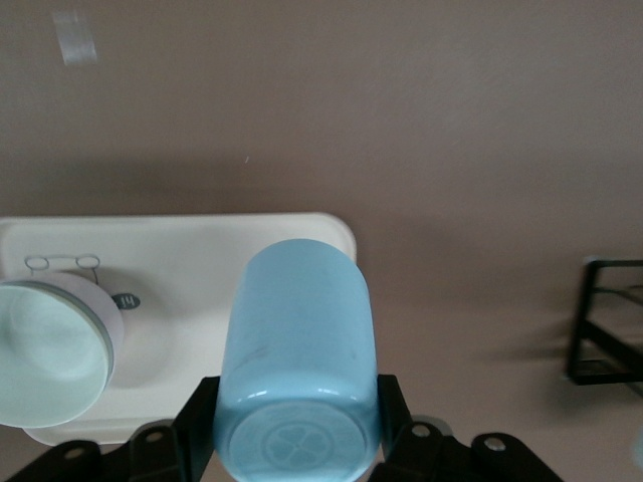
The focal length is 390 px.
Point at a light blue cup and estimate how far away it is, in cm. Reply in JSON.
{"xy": [298, 351], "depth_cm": 12.8}
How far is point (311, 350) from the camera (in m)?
0.129
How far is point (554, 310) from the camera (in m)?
0.376
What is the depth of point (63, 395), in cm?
32.2
